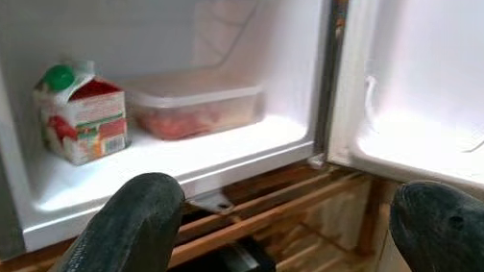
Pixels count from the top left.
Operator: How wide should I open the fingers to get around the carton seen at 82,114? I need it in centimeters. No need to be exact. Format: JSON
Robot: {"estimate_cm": 9}
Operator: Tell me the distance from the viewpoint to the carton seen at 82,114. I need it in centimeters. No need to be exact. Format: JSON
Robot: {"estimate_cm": 41}
